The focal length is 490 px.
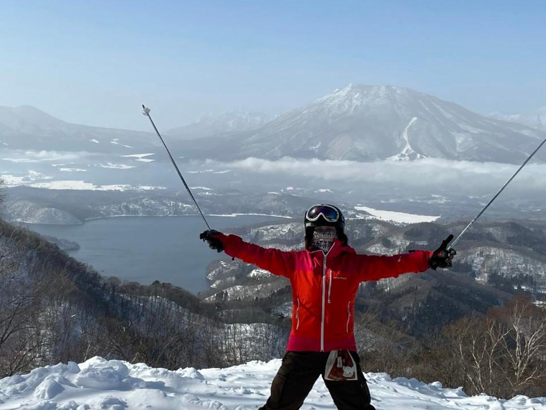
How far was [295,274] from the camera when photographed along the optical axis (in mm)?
3607

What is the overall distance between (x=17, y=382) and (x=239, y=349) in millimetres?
38416

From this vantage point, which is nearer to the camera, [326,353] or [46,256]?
[326,353]

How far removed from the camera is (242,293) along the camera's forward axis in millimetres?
74807

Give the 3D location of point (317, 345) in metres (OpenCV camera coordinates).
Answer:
(0.31, 1.00, 3.49)

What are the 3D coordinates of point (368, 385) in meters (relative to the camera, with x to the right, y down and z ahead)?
(1.37, 2.61, 7.13)

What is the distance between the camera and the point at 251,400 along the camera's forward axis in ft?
16.8

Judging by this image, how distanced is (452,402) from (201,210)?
4.51m

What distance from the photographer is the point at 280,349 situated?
4594 cm

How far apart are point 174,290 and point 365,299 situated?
87.1 ft

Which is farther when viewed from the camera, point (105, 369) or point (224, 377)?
point (224, 377)

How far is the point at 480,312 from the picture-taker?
63.7 m

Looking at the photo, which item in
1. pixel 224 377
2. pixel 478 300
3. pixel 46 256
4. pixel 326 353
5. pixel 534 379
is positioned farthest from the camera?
pixel 478 300

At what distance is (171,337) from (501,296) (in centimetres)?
6338

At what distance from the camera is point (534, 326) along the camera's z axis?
2713 cm

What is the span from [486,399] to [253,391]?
11.5 ft

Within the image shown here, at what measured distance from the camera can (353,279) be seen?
140 inches

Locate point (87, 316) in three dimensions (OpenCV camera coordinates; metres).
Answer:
(-18.69, 11.23, 47.31)

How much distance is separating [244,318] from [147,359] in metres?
24.7

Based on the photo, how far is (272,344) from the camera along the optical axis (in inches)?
1835

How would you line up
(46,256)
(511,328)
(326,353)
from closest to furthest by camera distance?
(326,353), (511,328), (46,256)

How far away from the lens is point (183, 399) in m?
4.48

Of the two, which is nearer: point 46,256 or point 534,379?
point 534,379
